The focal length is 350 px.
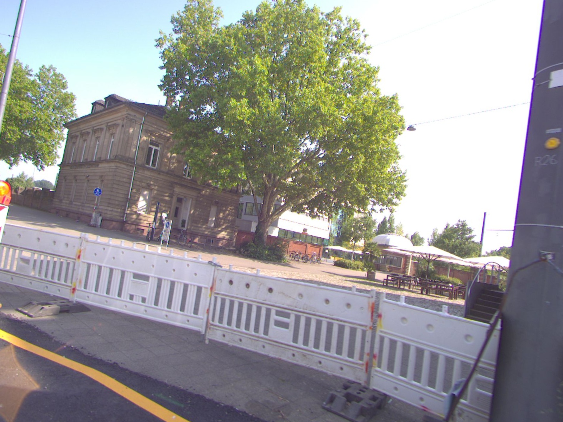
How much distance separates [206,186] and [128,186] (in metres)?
7.57

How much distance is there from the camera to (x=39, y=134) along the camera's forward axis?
126 feet

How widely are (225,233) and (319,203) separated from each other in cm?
1019

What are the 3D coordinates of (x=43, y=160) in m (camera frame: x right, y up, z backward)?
(-30.06, 6.09, -43.21)

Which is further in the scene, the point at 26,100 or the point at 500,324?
the point at 26,100

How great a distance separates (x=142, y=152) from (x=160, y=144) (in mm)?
1895

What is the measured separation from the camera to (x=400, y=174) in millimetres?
27776

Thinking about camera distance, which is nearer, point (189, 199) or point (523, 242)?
point (523, 242)

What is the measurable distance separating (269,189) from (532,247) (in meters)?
28.2

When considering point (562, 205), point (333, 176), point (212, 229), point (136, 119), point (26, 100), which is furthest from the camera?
point (26, 100)

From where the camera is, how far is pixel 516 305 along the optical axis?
32.6 feet

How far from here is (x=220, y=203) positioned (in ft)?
114

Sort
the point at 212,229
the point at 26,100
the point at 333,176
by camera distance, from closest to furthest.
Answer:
1. the point at 333,176
2. the point at 212,229
3. the point at 26,100

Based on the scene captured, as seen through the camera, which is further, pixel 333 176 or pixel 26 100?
pixel 26 100

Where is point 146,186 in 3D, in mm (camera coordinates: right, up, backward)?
(-11510, 1987, -29278)

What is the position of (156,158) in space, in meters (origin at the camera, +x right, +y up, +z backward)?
(-12.47, 5.09, -34.56)

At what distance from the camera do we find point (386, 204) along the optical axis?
90.6 ft

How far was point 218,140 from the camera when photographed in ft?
75.3

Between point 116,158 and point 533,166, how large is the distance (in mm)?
28989

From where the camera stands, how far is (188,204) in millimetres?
32710

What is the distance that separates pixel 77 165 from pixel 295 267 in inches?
948

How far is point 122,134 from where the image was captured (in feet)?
90.4

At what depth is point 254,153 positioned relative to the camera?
24765mm
